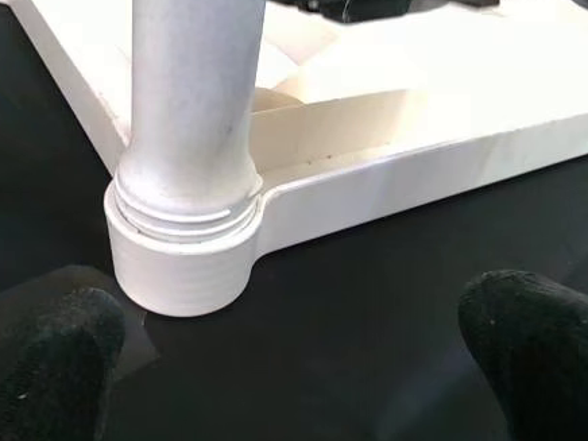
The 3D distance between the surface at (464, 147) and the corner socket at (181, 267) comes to 141 millimetres.
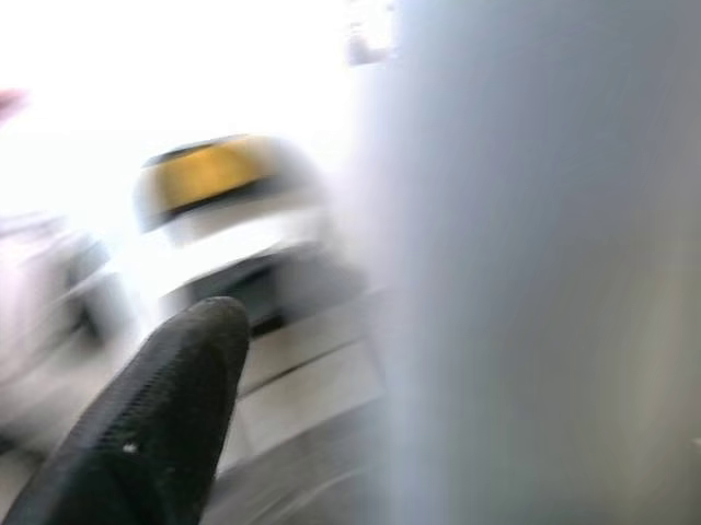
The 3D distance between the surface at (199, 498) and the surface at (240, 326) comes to 33 millimetres.
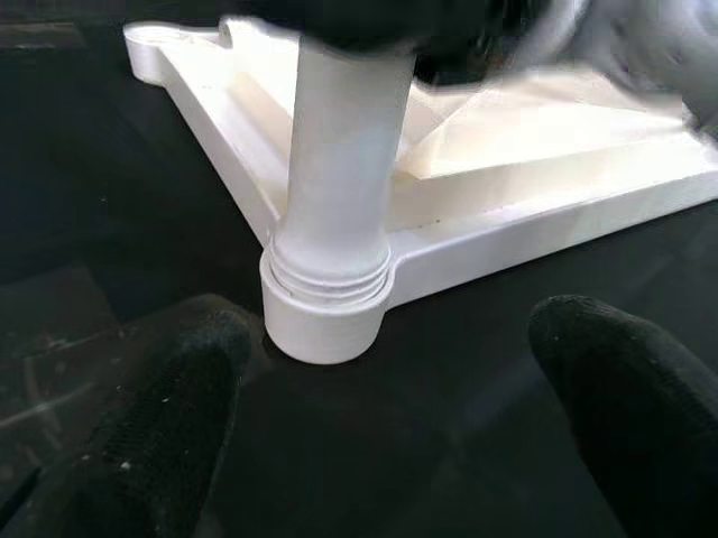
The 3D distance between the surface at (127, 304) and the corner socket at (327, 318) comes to 98 millimetres.
